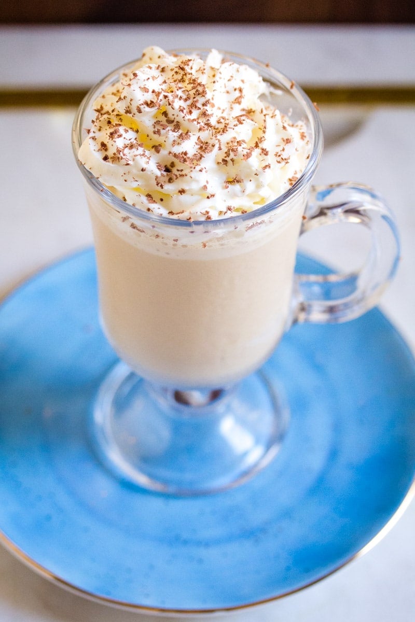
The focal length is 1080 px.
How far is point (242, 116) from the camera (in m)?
0.32
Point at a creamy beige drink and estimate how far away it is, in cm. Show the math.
Position in the image: (193, 217)
Edge pixels: (189, 58), (198, 386)
Apparent size = sqrt((198 - 189)**2 + (386 - 58)**2) = 328 px
Actual size ~ 9.8 cm
Distance = focal length * actual size / apparent size = 1080 * 9.8 / 328 = 32.3 cm
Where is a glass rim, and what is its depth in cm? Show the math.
Position in the image: (216, 221)
Edge pixels: (75, 158), (322, 136)
Apparent size = sqrt((322 - 75)**2 + (158 - 136)**2) = 248 px
Actual size ~ 7.3 cm
Distance = focal length * actual size / apparent size = 1080 * 7.3 / 248 = 31.8 cm
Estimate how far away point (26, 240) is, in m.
0.46
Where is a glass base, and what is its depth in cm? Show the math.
Position in the image: (187, 433)
Edge pixels: (91, 431), (284, 433)
Apparent size = sqrt((284 - 91)**2 + (433 - 431)**2) = 193 px
Actual size ~ 7.3 cm
Distance = focal length * actual size / apparent size = 1080 * 7.3 / 193 = 40.8 cm
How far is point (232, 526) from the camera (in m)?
0.37
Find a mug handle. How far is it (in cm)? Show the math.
Position in the image: (356, 282)
Edge pixels: (331, 322), (364, 185)
Apparent size = sqrt((364 - 331)**2 + (322 - 185)**2) = 141 px
Actual size ~ 4.8 cm
Distance = focal length * actual size / apparent size = 1080 * 4.8 / 141 = 36.8 cm
